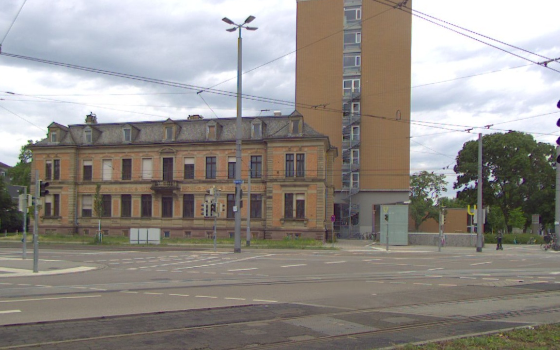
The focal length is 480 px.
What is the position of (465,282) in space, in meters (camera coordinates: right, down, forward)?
(5.12, 2.90, 13.83)

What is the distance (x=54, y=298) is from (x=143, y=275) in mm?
5002

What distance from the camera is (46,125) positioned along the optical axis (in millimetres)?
56291

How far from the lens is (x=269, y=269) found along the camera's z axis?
1669 cm

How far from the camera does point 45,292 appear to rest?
32.7 ft

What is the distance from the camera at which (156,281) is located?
12.5 m

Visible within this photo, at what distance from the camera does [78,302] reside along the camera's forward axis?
8.60m

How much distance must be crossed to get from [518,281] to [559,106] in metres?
7.90

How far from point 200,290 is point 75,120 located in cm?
5555

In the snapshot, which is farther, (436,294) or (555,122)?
(436,294)

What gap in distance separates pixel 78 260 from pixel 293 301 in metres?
13.7

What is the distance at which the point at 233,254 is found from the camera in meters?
24.5

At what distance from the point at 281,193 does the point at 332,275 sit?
120ft

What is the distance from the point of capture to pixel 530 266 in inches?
822

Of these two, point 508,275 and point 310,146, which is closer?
point 508,275

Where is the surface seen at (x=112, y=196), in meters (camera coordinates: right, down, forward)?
(-20.02, 2.37, 55.12)

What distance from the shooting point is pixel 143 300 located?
9.10 metres

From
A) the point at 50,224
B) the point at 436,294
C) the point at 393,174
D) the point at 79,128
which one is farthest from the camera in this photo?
the point at 393,174

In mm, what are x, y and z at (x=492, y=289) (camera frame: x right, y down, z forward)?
(5382, 2824, 12711)

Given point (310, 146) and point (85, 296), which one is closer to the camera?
point (85, 296)

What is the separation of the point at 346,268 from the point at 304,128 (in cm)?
3521

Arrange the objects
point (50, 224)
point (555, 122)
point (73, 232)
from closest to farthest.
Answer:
point (555, 122) < point (73, 232) < point (50, 224)

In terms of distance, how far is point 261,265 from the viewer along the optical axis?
729 inches
